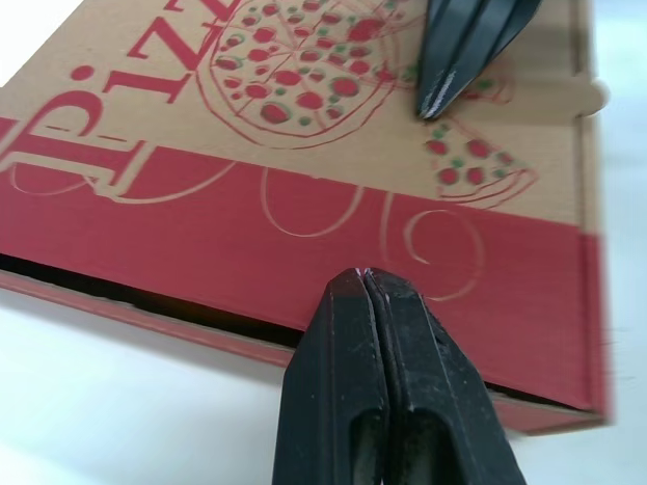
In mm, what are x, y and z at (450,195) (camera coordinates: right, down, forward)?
(37, -14, 119)

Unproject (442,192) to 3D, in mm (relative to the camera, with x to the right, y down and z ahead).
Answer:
(35, -15, 120)

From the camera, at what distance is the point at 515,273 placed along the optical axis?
10.4 centimetres

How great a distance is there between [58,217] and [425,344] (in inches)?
4.50

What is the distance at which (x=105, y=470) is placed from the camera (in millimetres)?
126

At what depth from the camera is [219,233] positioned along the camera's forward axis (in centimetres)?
11.5

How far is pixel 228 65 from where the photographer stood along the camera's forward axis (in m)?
0.158

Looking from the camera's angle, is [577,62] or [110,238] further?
[577,62]

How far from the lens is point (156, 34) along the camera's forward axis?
0.169 metres

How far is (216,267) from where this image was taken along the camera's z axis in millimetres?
109

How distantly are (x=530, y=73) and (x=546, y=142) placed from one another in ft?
0.115

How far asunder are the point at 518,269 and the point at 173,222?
96 millimetres

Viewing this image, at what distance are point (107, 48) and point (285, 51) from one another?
74mm

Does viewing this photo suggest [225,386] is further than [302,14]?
No

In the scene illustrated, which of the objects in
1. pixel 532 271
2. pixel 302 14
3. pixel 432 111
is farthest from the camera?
pixel 302 14

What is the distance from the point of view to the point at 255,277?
106mm

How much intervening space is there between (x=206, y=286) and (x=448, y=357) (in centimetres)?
6.5

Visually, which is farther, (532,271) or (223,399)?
(223,399)

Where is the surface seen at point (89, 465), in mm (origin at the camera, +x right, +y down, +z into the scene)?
(-74, 71, 128)

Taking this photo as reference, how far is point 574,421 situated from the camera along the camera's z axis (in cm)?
8.9

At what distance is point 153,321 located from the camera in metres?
0.132

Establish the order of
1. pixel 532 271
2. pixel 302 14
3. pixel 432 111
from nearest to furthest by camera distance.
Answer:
pixel 532 271, pixel 432 111, pixel 302 14

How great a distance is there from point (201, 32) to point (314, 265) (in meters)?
0.122
